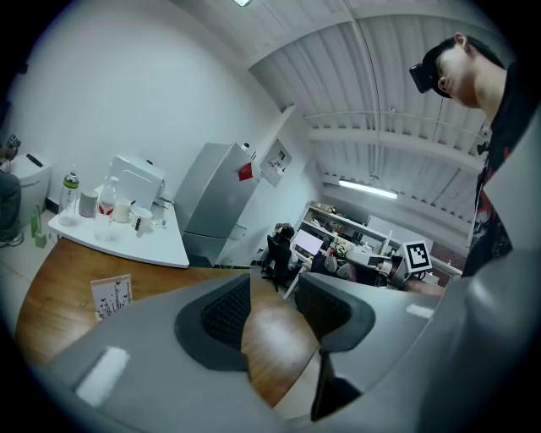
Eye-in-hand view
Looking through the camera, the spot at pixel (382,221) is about 10.3 feet away.
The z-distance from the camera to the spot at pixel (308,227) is 11.4 feet.
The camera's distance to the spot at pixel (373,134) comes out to 4.7 feet.
